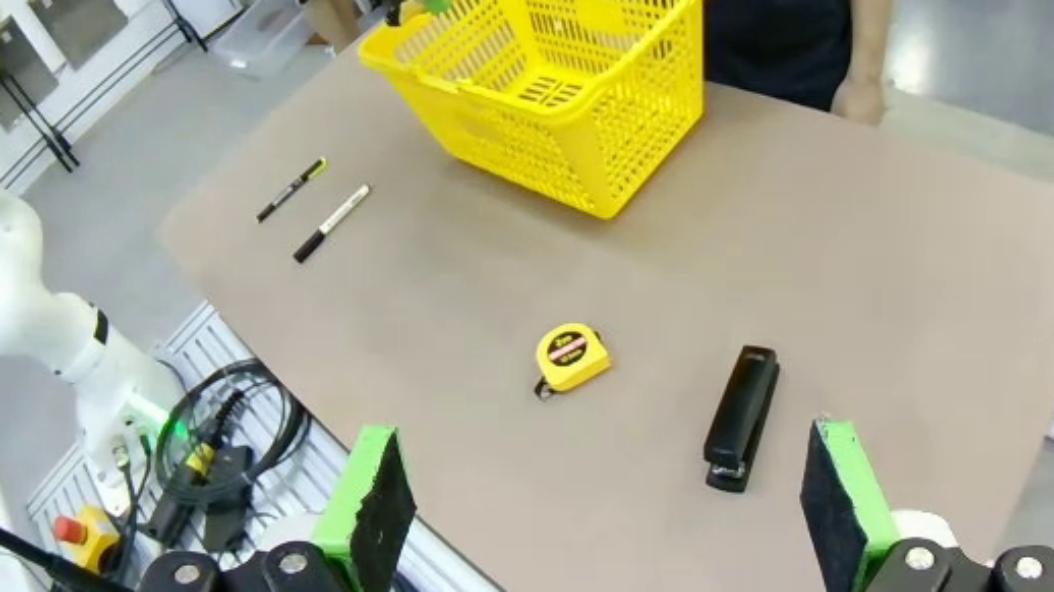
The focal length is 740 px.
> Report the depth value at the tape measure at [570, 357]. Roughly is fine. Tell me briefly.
About 666 mm.
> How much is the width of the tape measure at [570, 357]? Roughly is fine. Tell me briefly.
Around 61 mm across.
